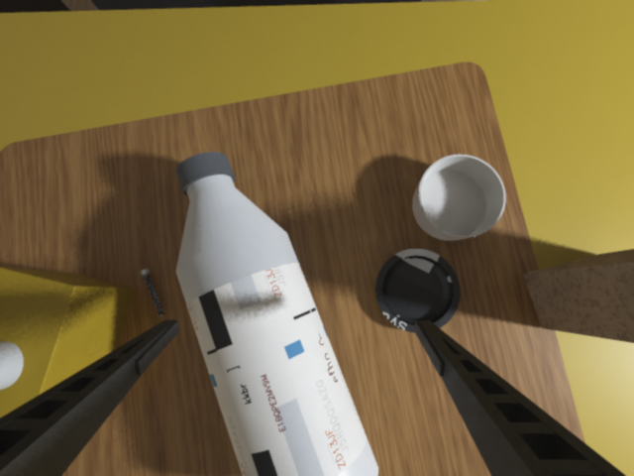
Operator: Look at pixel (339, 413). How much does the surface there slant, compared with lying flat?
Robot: 53 degrees
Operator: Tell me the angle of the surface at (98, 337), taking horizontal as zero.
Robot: 90 degrees
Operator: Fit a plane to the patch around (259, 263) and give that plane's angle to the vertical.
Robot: 60 degrees
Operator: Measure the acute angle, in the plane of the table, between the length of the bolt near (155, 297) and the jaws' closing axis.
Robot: 65 degrees
